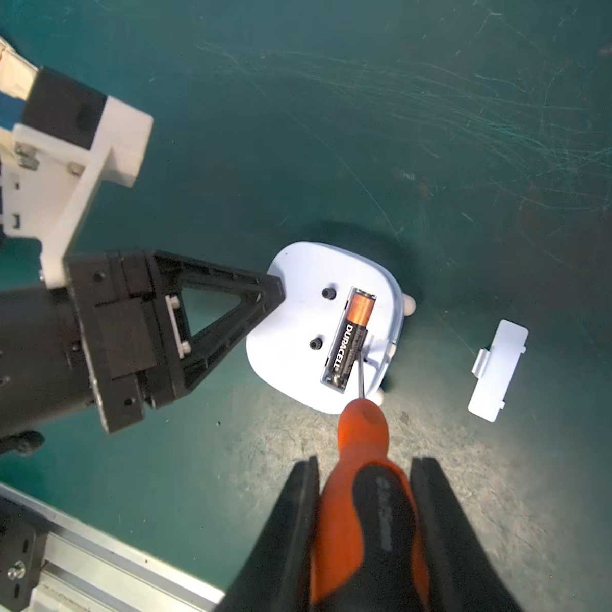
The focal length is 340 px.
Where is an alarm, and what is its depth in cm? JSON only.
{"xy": [303, 329], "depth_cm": 21.2}
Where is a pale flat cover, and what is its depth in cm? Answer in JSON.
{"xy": [498, 370], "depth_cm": 21.2}
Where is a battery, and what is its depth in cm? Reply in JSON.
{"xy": [349, 338], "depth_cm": 20.1}
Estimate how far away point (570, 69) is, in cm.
21.7
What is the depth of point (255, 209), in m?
0.273
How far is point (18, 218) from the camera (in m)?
0.152
